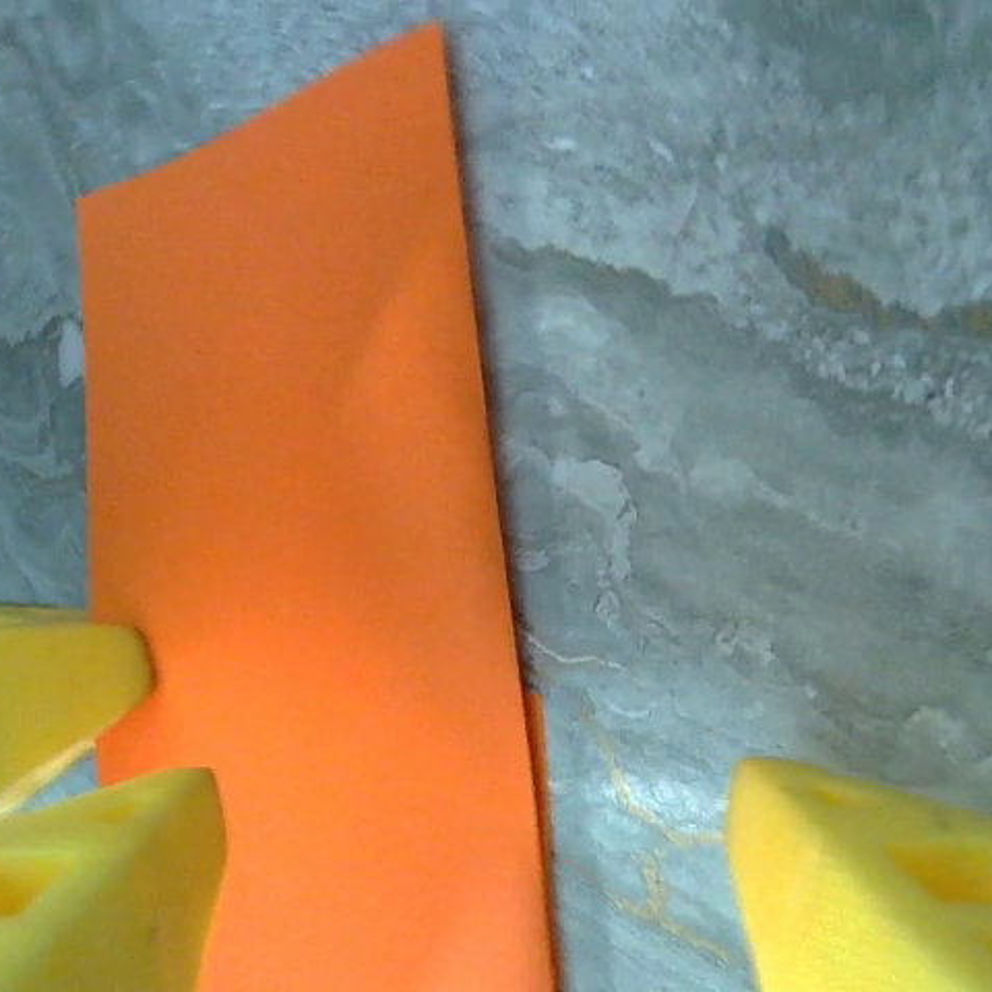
Which way is the orange sheet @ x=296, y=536 from the gripper, left or right?
left

Need depth of the orange sheet from the camera. (in meters) Number only.
0.153

